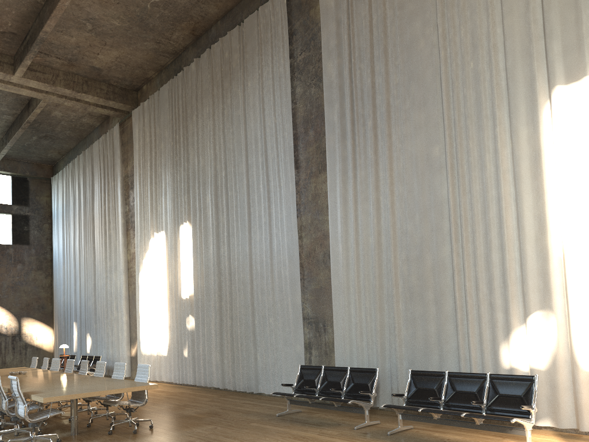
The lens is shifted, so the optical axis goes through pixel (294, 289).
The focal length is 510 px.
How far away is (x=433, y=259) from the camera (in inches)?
311

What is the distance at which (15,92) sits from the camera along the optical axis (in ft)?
49.4

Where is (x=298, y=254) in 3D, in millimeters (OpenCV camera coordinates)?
(76, -719, 10295)

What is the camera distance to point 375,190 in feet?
28.6

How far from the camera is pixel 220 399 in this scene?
11072 millimetres

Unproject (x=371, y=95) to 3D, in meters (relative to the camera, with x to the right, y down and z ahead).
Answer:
(1.34, -3.38, 8.80)

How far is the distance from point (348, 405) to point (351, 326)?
4.93 ft

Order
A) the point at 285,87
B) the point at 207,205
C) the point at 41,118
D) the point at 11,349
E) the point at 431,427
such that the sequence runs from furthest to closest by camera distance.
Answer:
the point at 11,349, the point at 41,118, the point at 207,205, the point at 285,87, the point at 431,427

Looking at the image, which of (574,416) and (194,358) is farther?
(194,358)

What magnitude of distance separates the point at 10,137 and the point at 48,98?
4.42m

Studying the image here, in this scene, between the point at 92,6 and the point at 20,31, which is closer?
the point at 92,6

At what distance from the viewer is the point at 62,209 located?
70.9 ft

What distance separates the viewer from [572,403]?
6400mm

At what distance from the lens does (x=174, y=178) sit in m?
14.2

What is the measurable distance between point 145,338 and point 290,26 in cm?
956

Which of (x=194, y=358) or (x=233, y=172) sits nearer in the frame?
(x=233, y=172)

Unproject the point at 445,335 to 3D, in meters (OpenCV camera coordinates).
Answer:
(2.30, 0.71, 7.69)

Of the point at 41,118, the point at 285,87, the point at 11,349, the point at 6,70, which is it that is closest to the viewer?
the point at 285,87

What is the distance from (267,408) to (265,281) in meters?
2.85

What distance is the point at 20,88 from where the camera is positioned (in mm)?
14827

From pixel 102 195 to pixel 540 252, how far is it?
51.8ft

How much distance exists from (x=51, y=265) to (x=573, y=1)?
73.9ft

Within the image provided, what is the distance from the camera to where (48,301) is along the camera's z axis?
2306 centimetres
